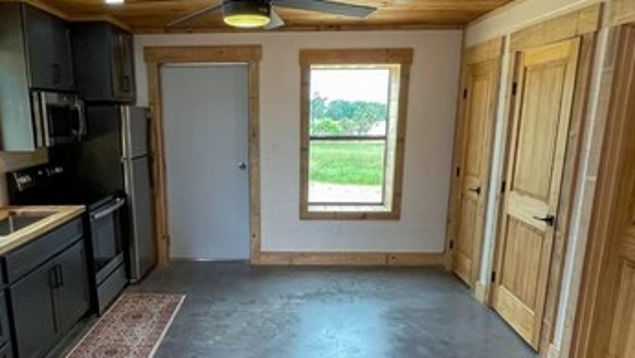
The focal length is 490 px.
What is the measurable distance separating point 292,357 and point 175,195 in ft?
8.36

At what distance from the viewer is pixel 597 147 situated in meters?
2.86

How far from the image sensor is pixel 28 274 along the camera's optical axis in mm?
2648

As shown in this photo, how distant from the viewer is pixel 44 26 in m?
3.56

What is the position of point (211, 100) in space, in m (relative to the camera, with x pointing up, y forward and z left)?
(0.78, 4.97, 1.10)

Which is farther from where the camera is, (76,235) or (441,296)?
(441,296)

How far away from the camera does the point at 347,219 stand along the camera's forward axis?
201 inches

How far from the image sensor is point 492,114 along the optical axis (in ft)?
13.9

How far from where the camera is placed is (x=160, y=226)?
498 cm

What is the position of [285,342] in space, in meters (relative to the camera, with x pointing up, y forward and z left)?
(-1.16, 3.36, 0.24)

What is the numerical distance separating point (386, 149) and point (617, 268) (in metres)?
2.61

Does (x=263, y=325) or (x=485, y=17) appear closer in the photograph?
(x=263, y=325)

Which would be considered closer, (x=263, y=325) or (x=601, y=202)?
(x=601, y=202)

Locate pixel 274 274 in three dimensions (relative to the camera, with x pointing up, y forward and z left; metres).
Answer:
(-0.97, 4.81, 0.46)

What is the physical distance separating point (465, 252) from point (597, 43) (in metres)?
2.34

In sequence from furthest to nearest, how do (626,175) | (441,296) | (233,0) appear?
1. (441,296)
2. (626,175)
3. (233,0)

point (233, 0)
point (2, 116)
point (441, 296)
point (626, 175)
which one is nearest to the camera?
point (233, 0)

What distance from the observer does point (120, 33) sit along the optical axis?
14.3 ft

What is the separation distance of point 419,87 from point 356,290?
6.73ft

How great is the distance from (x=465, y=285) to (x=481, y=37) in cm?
220

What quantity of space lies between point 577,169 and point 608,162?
0.24 m

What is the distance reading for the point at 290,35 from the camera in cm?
483

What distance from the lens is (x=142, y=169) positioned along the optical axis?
14.7ft
